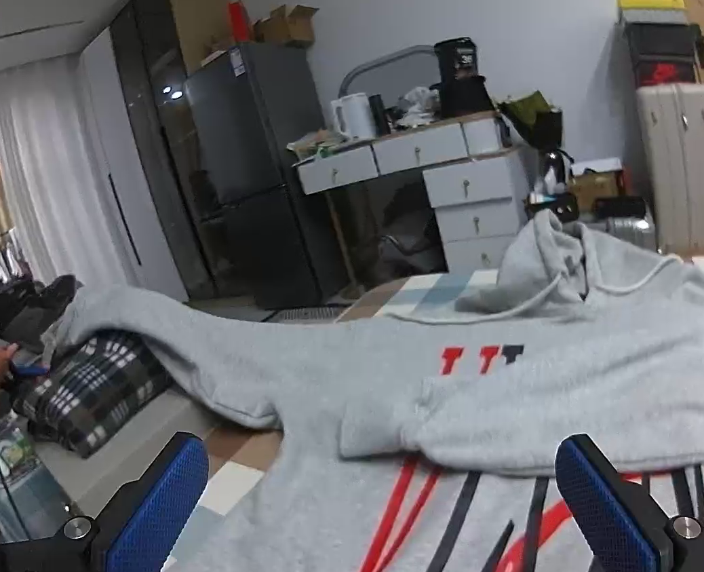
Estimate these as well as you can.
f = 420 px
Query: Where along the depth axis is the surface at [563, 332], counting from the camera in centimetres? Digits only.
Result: 39.3
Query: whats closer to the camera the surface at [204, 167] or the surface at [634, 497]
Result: surface at [634, 497]
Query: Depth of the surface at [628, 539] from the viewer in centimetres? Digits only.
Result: 5.9
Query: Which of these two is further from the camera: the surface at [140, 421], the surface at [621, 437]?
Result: surface at [140, 421]
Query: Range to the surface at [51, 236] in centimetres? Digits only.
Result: 234.6
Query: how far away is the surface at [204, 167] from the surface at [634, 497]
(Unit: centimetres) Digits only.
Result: 240.1
